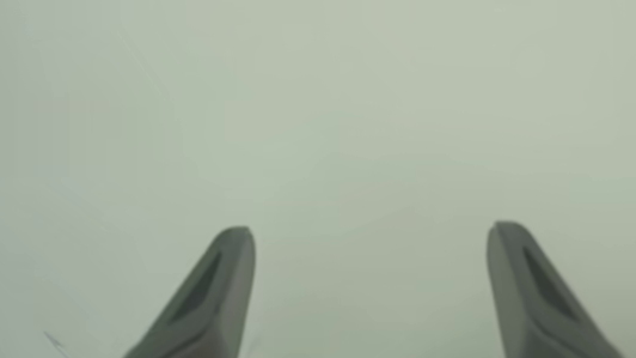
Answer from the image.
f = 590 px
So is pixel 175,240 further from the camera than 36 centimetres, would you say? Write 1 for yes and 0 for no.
1
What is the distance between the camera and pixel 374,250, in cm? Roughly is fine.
I'd say 63 centimetres.
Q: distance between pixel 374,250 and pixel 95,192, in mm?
About 313 millimetres apart.
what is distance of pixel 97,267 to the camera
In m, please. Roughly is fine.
That's 0.69 metres.
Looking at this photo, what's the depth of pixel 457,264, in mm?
That's 617 millimetres.
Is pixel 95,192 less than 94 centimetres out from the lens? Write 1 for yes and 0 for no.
1
